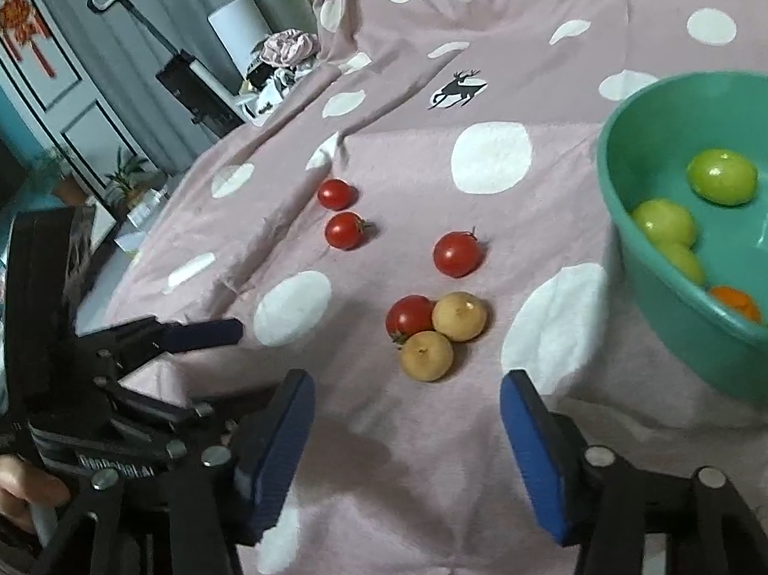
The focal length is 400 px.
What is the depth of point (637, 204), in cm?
20.1
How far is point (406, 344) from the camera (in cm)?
20.6
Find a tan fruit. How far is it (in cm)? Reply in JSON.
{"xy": [426, 358], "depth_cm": 19.5}
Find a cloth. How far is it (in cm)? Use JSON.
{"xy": [476, 60], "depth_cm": 48.2}
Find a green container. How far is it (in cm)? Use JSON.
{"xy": [749, 255], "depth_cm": 17.3}
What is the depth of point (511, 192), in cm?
28.7
